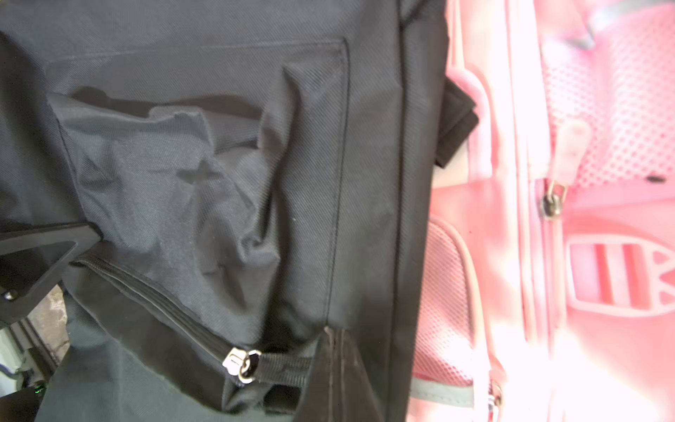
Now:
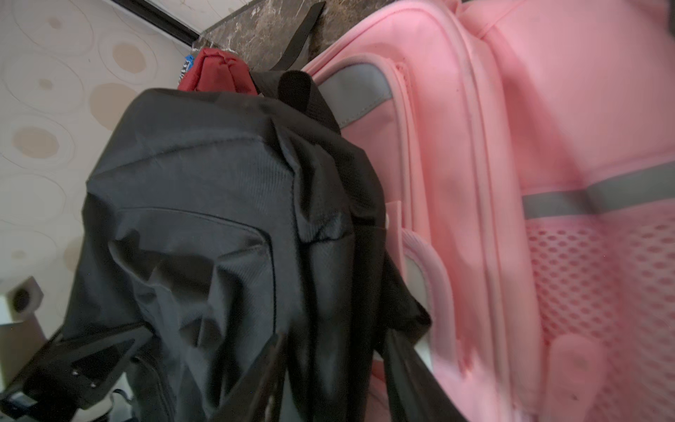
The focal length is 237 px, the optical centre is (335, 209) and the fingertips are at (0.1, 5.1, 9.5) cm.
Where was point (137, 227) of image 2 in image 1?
[95, 80]
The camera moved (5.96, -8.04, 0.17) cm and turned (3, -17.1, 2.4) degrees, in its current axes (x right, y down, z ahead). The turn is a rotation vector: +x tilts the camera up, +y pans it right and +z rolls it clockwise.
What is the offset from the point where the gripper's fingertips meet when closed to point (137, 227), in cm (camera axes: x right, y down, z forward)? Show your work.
In image 1: (95, 80)
Lens distortion: small
Corrected for the turn = (95, 80) rotated by (-3, 17.1, -2.4) degrees = (207, 126)
Shift in y = 126 - 227 = -101 px
Pixels from centre = 126 - 209 = -83 px
Depth = (focal length * move down - pixels from centre * move ahead) / shift = (237 * (-8.04) - (-83) * 0.17) / (-101) = (-1905.48 - (-14.11)) / (-101) = -1891.37 / (-101) = 18.7 cm
Right of the camera ~ -15.7 cm
Down from the camera ~ 1.3 cm
From the fingertips = (right, down, depth) - fingertips = (-15.7, 1.3, 18.7) - (0.1, 5.1, 9.5) = (-15.8, -3.8, 9.2) cm
Between the fingers? no
